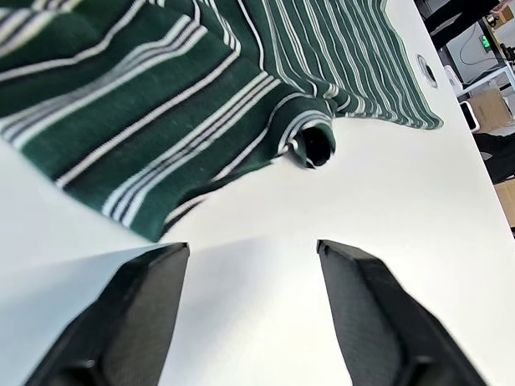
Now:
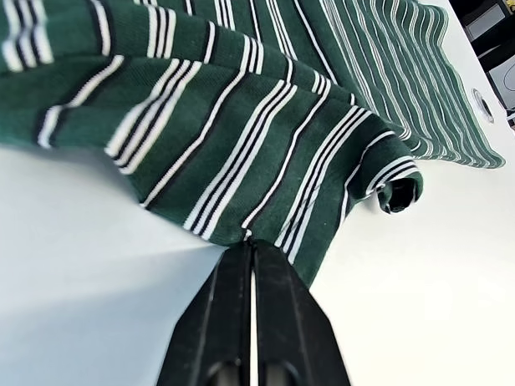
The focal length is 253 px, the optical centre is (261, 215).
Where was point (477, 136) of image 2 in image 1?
[417, 98]
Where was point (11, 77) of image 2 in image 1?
out of view
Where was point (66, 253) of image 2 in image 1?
out of view
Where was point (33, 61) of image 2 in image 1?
out of view
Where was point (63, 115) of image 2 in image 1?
out of view
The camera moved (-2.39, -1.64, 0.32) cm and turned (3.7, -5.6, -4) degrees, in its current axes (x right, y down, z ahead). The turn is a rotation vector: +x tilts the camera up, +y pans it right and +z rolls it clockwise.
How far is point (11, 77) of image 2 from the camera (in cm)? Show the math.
In image 1: out of view, so can't triangulate
Depth ≈ 7.9 cm
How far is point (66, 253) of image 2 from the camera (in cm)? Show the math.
In image 1: out of view, so can't triangulate
Depth ≈ 7.9 cm
